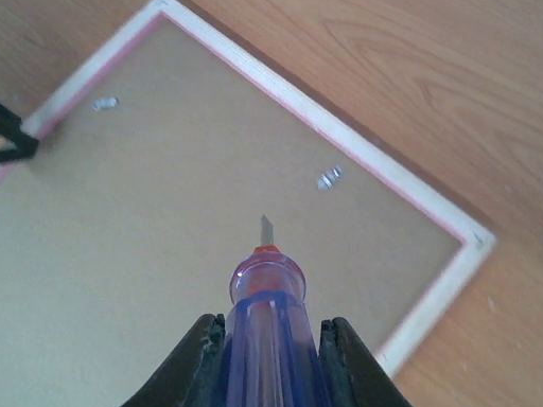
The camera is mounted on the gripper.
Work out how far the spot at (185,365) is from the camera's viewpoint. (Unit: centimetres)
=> About 6.9cm from the camera.
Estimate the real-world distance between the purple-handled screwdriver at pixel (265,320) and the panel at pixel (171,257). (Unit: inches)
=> ~9.3in
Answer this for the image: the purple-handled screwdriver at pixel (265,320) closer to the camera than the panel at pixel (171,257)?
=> yep
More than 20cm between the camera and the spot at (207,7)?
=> yep
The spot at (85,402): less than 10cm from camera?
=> nope
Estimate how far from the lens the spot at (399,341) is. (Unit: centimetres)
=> About 28.1cm.
